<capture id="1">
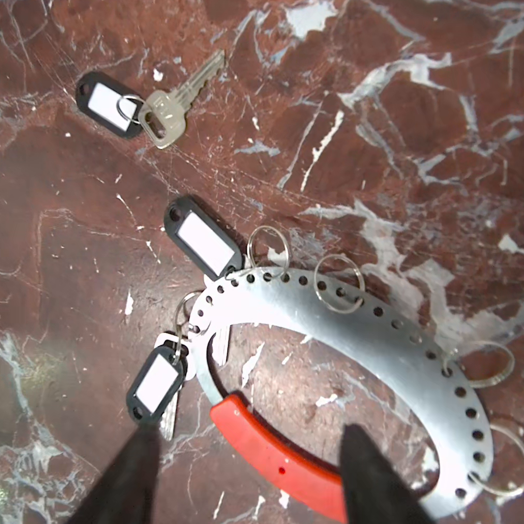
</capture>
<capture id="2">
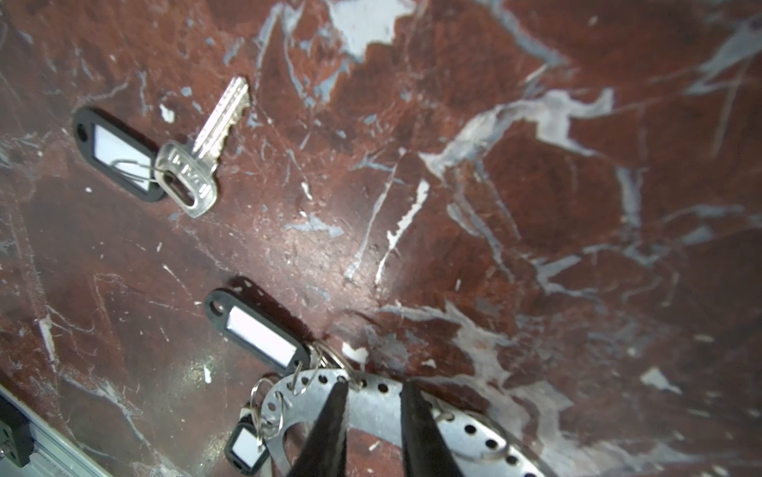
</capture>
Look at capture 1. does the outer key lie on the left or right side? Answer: left
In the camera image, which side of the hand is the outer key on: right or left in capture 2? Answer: left
